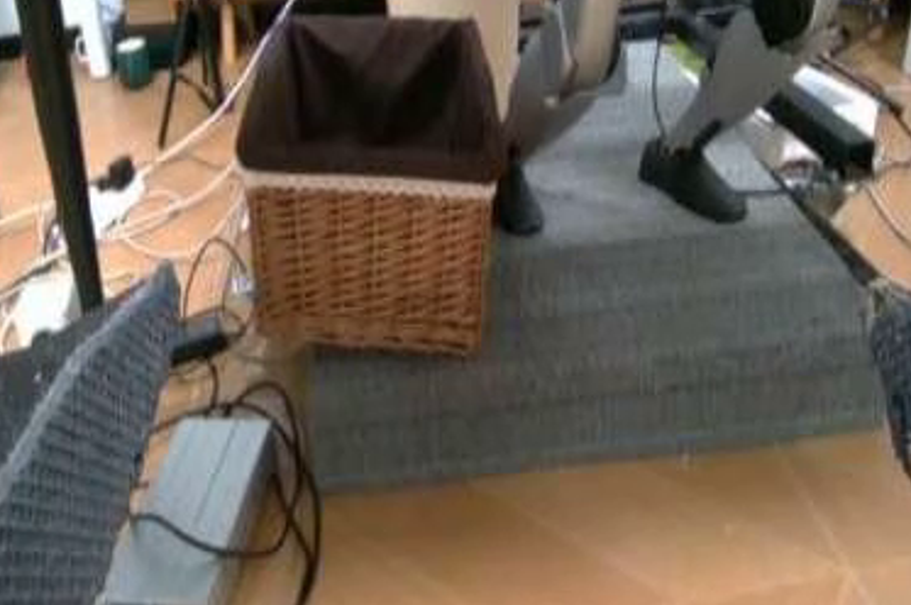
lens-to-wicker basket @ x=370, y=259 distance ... 96.9 cm
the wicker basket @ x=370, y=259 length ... 28.5 cm
